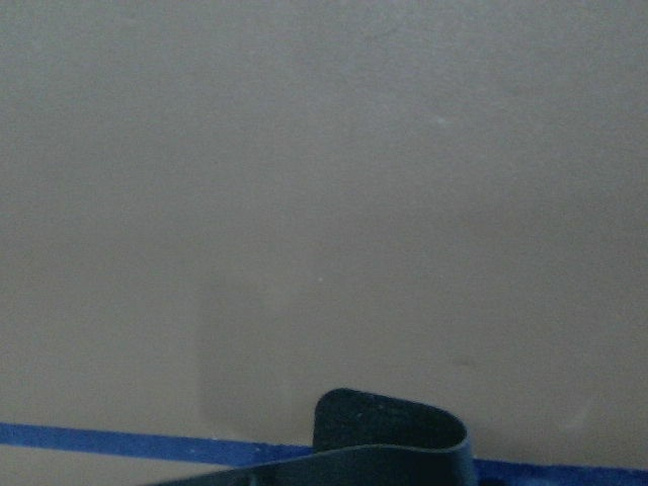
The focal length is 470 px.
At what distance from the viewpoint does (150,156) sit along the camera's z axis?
0.170m

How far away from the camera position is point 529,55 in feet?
0.431

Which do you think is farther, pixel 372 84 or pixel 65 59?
pixel 65 59

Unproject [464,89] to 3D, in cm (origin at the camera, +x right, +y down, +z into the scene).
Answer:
(4.1, -4.5, 13.7)

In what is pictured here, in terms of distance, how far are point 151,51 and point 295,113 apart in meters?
0.059

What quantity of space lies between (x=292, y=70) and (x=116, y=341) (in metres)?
0.123

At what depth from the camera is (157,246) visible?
0.570 ft

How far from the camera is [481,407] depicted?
0.482ft

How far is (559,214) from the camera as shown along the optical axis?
0.134 metres

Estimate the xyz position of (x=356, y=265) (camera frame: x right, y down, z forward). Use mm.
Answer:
(10, 8, 153)

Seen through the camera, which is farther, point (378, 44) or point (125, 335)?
point (125, 335)

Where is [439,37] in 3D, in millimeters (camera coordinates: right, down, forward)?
(34, -60, 137)

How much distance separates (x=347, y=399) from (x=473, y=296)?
5.4 centimetres

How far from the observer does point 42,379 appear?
19.8 centimetres

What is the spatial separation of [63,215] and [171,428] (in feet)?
0.308

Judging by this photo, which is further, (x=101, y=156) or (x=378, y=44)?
(x=101, y=156)

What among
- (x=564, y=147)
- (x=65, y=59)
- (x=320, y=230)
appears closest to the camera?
(x=564, y=147)

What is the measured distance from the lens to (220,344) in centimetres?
17.1

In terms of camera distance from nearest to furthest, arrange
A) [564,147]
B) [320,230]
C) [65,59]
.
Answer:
[564,147] < [320,230] < [65,59]

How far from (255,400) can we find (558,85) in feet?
0.463

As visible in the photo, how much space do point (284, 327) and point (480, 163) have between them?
84 millimetres

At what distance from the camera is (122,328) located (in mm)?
183

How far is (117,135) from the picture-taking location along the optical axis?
0.173 meters
